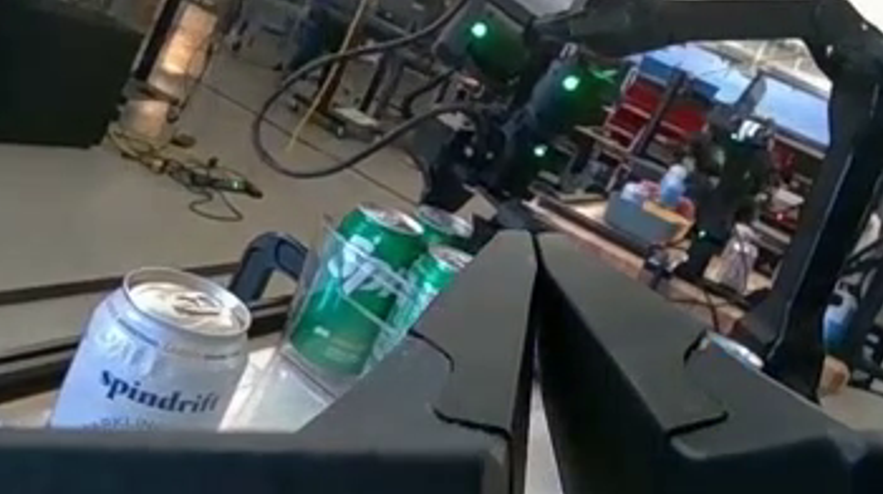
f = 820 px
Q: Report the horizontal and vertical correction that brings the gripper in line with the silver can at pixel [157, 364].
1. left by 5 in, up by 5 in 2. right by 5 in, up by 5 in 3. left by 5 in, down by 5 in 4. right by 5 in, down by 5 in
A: 3. left by 5 in, down by 5 in
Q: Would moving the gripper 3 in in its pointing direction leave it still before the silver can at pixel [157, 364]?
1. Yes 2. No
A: 1. Yes
